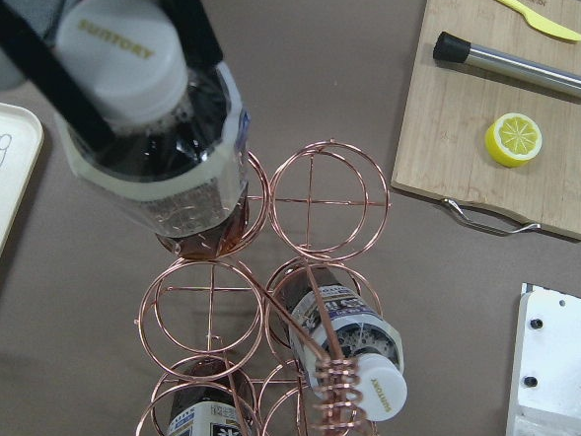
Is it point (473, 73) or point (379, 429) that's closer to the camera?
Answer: point (379, 429)
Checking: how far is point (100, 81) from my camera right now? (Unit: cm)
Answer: Depth: 11.3 cm.
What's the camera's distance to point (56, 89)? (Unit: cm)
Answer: It's about 10.9 cm away.
